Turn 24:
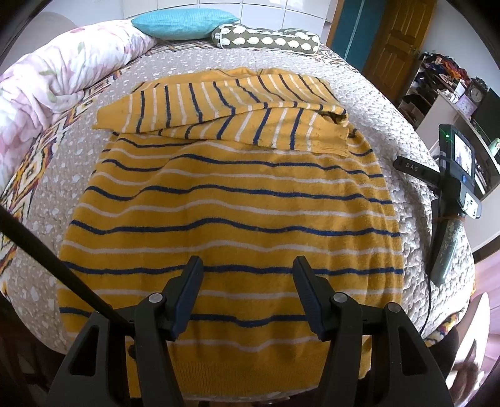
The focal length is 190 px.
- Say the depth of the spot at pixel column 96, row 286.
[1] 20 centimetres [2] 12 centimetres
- 2
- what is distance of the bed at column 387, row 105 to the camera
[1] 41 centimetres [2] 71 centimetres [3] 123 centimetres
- 1
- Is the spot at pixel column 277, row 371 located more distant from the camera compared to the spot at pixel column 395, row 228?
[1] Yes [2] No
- 2
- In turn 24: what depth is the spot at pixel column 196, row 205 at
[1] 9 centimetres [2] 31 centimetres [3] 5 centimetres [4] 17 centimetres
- 4
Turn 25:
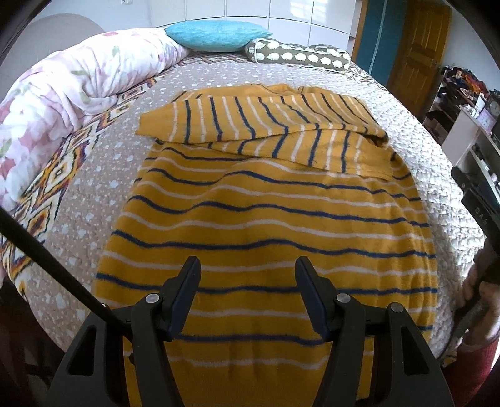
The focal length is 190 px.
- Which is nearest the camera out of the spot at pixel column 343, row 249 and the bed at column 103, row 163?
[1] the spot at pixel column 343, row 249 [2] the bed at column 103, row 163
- 1
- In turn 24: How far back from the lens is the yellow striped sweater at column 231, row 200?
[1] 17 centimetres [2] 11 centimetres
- 1
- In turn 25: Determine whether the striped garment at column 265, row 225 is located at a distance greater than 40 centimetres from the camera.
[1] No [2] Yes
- 1
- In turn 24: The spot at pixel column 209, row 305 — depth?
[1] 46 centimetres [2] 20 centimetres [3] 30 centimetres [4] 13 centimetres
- 4
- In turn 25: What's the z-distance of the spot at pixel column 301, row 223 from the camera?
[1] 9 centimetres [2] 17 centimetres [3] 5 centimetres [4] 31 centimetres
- 2
